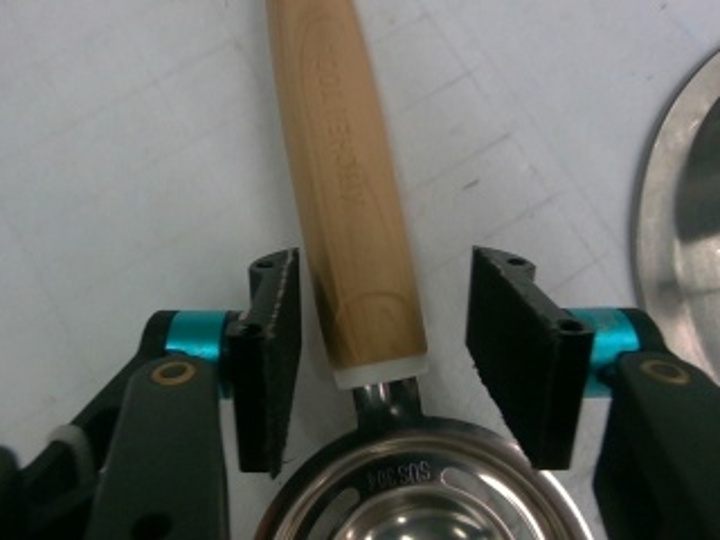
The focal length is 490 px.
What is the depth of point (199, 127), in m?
0.125
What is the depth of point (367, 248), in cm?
10.0
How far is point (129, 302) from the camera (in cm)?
11.7
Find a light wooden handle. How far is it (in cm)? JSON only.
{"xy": [334, 122], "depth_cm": 10.6}
